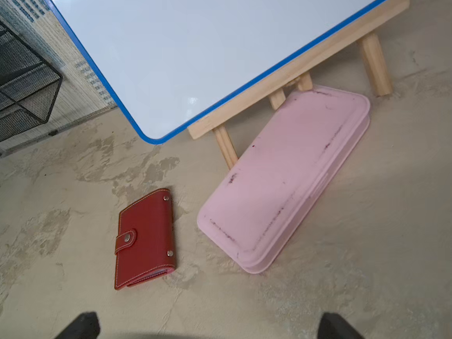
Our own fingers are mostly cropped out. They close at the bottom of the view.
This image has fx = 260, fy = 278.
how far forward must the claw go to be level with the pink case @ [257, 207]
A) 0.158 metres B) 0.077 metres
A) 0.158 metres
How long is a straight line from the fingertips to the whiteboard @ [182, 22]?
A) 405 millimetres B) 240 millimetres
B) 240 millimetres
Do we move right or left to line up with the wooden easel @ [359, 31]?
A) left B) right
B) right
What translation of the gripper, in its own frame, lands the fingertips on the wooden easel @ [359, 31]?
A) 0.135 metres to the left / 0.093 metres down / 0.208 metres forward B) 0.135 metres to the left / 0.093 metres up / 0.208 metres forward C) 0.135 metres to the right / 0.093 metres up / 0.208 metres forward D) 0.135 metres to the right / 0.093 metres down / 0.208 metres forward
C) 0.135 metres to the right / 0.093 metres up / 0.208 metres forward
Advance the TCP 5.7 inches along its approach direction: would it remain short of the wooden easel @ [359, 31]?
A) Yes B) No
A) Yes
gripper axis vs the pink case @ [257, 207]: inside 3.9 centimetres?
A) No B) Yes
A) No
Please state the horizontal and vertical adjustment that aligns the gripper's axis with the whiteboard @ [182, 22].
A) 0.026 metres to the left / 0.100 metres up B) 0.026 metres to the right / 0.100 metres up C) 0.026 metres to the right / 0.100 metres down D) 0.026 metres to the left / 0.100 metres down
A) 0.026 metres to the left / 0.100 metres up
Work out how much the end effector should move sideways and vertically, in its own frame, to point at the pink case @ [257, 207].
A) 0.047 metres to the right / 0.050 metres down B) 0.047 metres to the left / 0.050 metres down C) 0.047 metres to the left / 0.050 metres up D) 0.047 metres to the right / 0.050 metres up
A) 0.047 metres to the right / 0.050 metres down
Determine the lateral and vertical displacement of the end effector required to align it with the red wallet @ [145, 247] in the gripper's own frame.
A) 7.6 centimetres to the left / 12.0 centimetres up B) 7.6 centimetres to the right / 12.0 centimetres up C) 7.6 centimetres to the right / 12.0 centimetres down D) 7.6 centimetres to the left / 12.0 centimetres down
D) 7.6 centimetres to the left / 12.0 centimetres down
